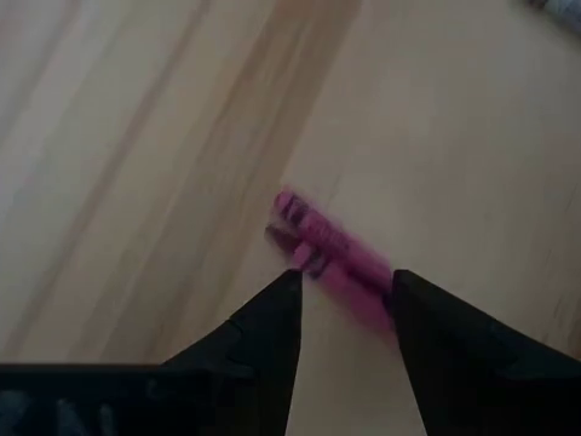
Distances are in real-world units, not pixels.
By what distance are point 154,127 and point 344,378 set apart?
0.335 ft

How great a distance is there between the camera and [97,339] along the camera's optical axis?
12.1cm

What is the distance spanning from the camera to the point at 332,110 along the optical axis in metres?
0.137

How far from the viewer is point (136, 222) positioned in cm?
12.8

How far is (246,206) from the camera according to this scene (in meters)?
0.130

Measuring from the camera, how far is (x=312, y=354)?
12.2 centimetres

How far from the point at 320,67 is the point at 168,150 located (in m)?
0.060

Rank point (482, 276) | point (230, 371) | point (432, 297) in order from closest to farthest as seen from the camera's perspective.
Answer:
point (230, 371)
point (432, 297)
point (482, 276)

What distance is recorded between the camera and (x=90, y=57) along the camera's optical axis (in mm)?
138

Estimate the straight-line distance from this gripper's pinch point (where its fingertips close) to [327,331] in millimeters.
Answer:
22

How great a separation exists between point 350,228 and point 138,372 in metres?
0.100

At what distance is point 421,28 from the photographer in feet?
0.471

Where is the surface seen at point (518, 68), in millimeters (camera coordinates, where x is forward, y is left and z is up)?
(142, -86, 56)

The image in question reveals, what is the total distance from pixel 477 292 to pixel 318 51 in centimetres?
10.0

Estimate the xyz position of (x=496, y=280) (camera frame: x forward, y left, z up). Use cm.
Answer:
(12.7, -7.0, -2.1)

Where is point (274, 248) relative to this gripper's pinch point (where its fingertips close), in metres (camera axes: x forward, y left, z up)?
(0.019, 0.022, 0.010)

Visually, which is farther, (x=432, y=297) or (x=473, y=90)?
(x=473, y=90)

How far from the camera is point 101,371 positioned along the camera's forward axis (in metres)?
0.036

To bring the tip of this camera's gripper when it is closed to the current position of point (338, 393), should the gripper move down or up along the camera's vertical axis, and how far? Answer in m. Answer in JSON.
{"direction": "down", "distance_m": 0.034}

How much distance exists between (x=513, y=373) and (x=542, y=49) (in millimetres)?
141

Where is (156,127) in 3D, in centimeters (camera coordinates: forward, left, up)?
(13.4, 4.4, 3.0)

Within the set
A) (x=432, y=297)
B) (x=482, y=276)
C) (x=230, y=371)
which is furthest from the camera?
(x=482, y=276)

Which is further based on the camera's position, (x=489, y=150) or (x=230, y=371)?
(x=489, y=150)

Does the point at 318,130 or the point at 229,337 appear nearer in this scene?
the point at 229,337

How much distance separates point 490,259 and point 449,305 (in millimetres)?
61

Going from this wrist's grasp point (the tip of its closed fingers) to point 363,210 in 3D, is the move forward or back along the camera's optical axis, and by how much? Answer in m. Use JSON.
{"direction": "forward", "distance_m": 0.022}

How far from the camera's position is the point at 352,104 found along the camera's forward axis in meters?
0.137
